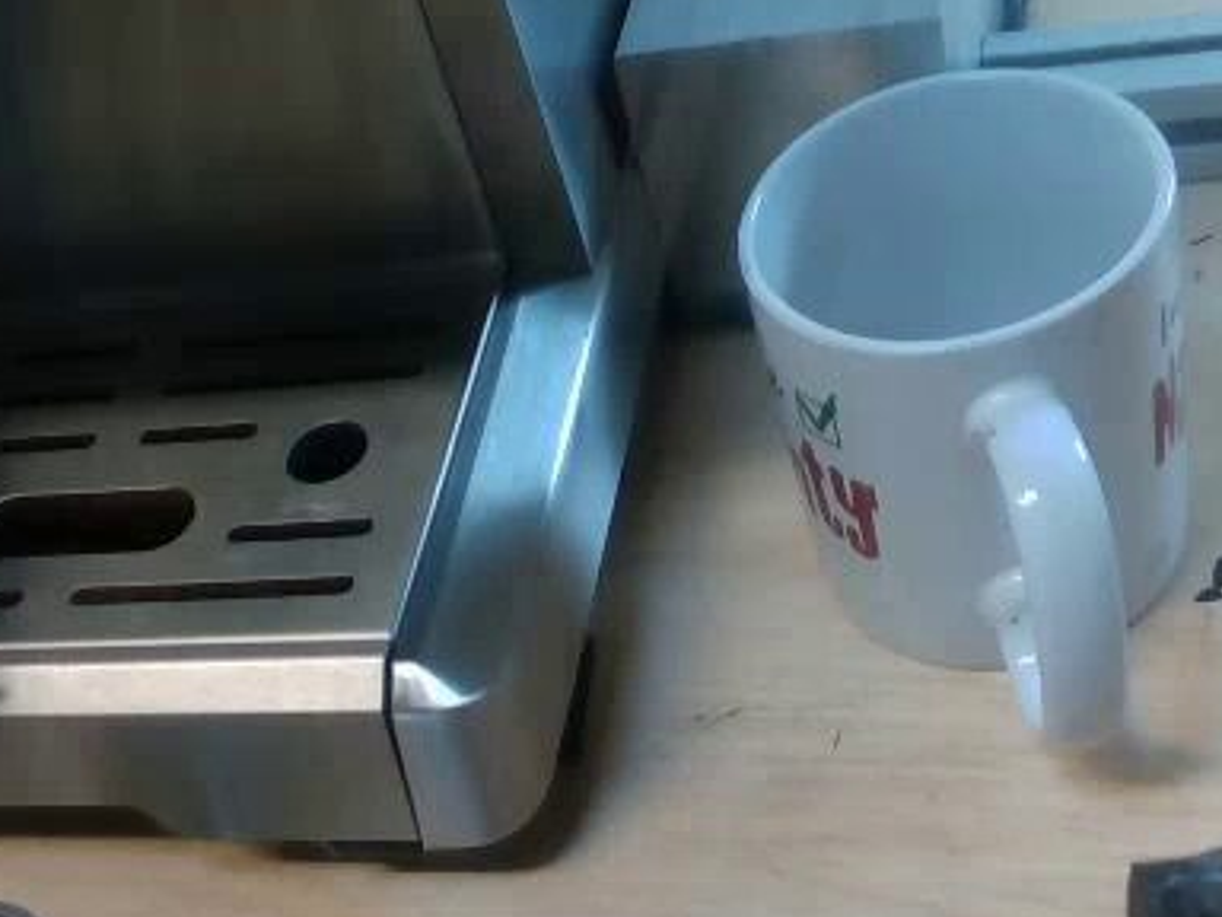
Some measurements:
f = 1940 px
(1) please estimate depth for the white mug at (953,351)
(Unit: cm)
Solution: 34.3 cm
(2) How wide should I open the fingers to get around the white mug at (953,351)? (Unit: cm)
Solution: 7.6 cm
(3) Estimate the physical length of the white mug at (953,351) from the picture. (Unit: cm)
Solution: 12.0 cm
